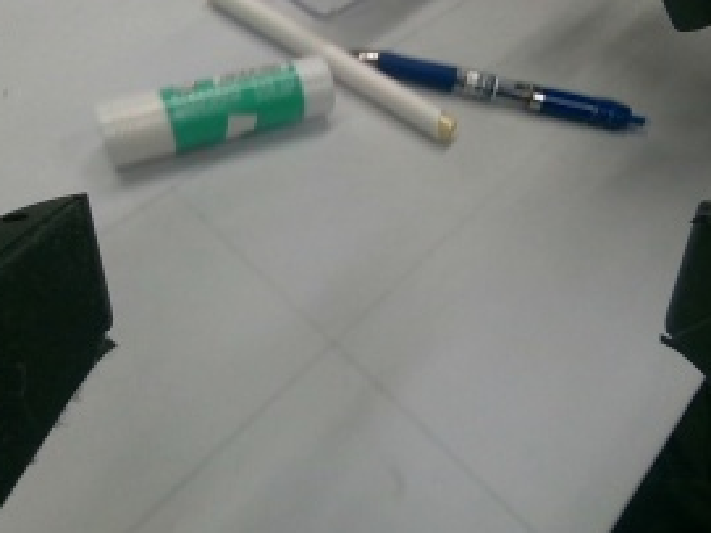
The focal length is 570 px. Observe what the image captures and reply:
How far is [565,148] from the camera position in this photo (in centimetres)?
27.1

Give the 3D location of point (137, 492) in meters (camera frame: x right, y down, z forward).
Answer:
(-0.066, 0.069, 0.171)

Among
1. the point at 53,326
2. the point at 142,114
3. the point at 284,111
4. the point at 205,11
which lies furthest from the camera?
the point at 205,11

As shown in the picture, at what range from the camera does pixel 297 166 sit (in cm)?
24.4

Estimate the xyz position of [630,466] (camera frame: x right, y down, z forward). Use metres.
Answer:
(0.095, 0.069, 0.197)

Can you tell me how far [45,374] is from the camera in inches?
2.85

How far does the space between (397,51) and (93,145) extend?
0.503 ft

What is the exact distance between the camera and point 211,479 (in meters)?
0.176

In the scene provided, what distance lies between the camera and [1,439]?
6.5cm

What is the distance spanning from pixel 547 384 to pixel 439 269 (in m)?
0.059

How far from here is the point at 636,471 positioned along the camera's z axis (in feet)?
0.643

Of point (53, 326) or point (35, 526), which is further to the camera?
point (35, 526)

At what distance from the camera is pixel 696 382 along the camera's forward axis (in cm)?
21.7

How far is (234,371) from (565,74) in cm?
22.8

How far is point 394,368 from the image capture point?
203 millimetres

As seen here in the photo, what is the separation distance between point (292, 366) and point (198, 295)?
4.4 centimetres

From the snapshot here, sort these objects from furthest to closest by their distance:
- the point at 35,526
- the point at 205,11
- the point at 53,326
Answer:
the point at 205,11 → the point at 35,526 → the point at 53,326

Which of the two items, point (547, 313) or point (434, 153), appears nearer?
point (547, 313)

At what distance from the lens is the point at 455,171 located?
10.01 inches

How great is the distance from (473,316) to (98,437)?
137 mm

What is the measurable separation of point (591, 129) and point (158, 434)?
0.237 m

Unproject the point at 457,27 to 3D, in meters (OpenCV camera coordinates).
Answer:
(0.055, -0.128, 0.306)

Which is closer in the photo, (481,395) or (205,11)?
(481,395)
